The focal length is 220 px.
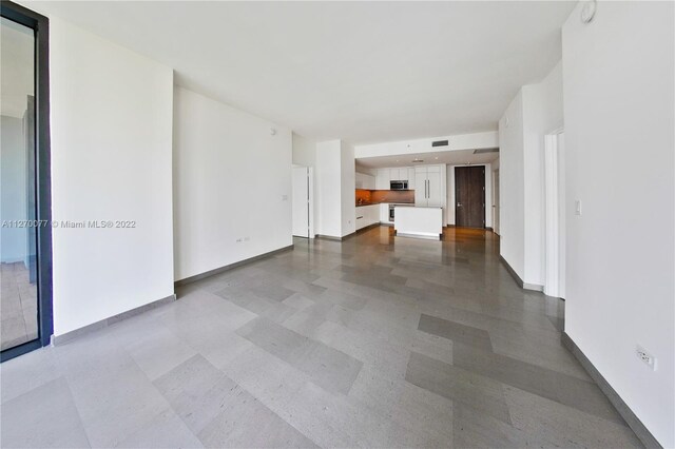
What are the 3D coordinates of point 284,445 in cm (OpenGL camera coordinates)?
(-28, -116, -117)

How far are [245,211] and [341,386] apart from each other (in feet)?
11.4

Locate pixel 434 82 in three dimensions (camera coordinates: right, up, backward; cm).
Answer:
(134, 197, -309)

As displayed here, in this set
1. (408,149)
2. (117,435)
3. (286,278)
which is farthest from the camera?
(408,149)

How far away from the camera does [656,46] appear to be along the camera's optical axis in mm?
1132

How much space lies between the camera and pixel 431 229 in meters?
6.77

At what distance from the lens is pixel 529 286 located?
3053 millimetres

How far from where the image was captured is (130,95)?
8.02 ft

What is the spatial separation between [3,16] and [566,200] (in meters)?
5.04

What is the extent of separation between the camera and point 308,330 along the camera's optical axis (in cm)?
220

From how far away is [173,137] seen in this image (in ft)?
10.5

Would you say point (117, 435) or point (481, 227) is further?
point (481, 227)

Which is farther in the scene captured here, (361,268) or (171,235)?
(361,268)

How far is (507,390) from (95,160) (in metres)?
4.03

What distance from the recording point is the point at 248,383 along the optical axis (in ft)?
5.21

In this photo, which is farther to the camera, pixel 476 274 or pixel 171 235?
pixel 476 274

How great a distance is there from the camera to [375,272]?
386 cm

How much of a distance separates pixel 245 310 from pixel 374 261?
2.63 meters

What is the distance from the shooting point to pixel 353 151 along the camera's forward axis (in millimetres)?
7125

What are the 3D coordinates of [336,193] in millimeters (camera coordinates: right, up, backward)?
(-15, 896, -6406)

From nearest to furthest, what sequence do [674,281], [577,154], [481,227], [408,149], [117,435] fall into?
[674,281]
[117,435]
[577,154]
[408,149]
[481,227]

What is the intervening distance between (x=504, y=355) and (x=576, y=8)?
9.42ft

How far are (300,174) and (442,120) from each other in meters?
3.97
